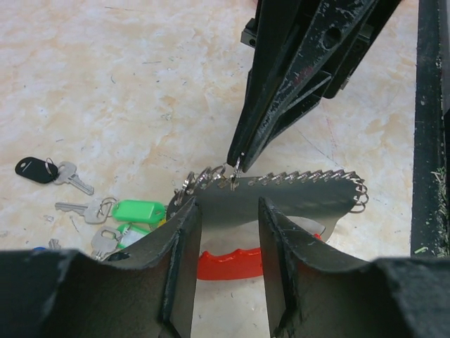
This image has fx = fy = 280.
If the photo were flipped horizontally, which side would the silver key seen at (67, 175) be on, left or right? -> right
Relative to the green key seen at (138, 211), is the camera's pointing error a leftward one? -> no
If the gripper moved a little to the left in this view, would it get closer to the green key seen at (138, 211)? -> yes
